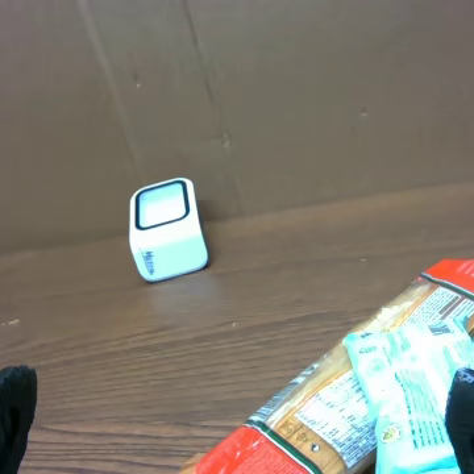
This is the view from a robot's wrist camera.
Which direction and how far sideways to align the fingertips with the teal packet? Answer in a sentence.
Centering the tool tip on the teal packet calls for a sideways translation of 10.1 centimetres right.
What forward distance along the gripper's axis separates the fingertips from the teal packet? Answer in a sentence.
The forward offset of the teal packet from the gripper's fingertips along the tool axis is 13.1 centimetres.
